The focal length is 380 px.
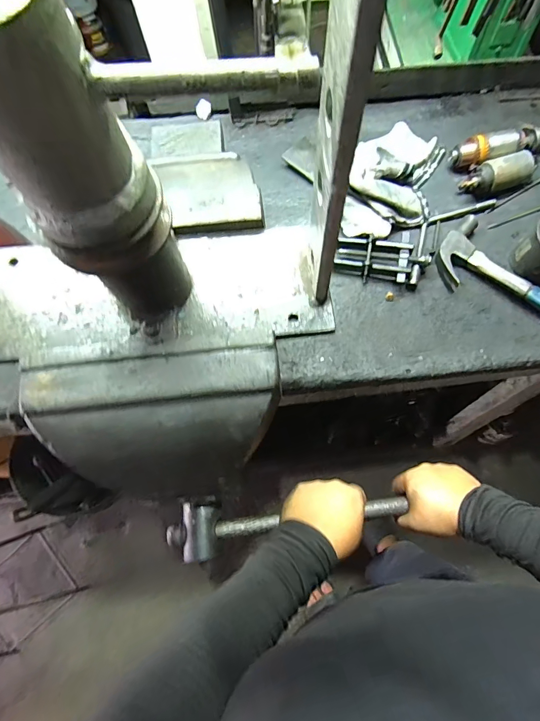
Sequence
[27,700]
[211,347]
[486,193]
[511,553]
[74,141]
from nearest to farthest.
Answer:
[74,141]
[211,347]
[511,553]
[486,193]
[27,700]

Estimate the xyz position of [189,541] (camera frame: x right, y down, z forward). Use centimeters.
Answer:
(-8.2, 19.0, 39.2)

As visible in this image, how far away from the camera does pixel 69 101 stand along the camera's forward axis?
0.566ft

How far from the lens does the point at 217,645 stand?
275 mm

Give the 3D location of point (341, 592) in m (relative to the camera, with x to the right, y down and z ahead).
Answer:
(0.224, 0.716, 1.111)

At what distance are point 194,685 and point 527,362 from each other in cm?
59.0

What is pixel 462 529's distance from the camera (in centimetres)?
37.2

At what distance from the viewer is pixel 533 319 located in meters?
0.585

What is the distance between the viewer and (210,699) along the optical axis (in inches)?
9.79

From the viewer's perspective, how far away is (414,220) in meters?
0.648

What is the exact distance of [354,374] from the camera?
1.871 ft

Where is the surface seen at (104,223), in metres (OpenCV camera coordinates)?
(-0.090, -0.074, 0.222)

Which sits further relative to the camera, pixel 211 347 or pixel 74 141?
pixel 211 347

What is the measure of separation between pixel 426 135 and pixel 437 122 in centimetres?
4.6

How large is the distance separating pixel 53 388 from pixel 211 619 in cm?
21.4

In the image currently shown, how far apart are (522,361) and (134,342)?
0.558 m

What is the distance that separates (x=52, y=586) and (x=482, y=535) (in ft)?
4.544

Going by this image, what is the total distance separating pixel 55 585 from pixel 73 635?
16.3cm

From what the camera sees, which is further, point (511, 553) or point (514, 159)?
point (514, 159)

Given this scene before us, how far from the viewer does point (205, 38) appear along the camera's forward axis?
0.797 metres

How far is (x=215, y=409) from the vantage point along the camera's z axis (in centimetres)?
29.5

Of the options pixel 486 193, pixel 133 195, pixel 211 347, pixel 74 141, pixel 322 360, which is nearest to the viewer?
pixel 74 141

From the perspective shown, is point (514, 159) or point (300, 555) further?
point (514, 159)
